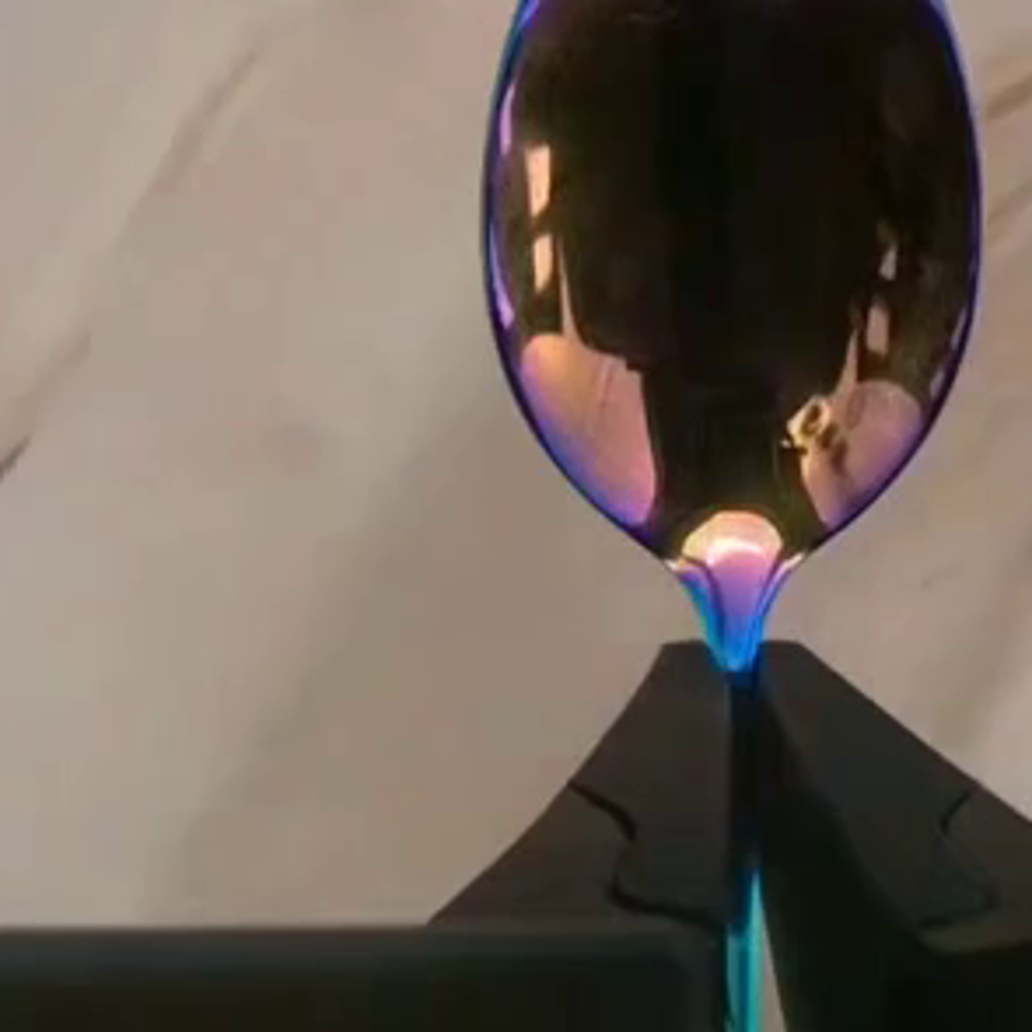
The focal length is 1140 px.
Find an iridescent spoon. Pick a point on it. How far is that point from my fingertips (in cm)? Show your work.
Where the fingertips would meet: pixel (752, 688), depth: about 10.9 cm
Iridescent spoon: pixel (732, 141), depth: about 9.8 cm
Forward = object depth - fingertip depth = 9.8 - 10.9 = -1.1 cm
Right of the fingertips: about -0.3 cm
Down from the fingertips: about -4.9 cm
Total distance = sqrt(forward^2 + right^2 + down^2) = sqrt((-1.1)^2 + (-0.3)^2 + (-4.9)^2) = 5.0 cm
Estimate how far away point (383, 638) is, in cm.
16.3
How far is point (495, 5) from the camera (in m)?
0.173
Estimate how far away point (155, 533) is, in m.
0.160
